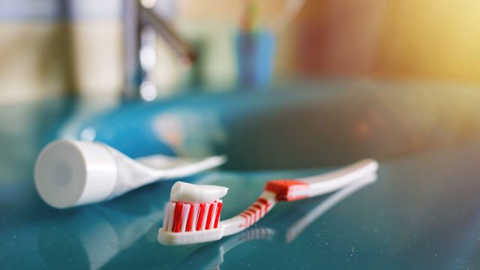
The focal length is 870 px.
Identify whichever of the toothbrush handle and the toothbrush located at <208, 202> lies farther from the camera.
the toothbrush handle
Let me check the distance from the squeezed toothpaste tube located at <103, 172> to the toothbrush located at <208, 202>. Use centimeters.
about 8.6cm
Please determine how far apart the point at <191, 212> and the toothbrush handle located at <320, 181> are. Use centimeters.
about 14.4cm
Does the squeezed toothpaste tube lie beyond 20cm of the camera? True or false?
true
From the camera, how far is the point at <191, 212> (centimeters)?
about 44.1cm
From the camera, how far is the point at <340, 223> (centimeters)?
about 51.4cm
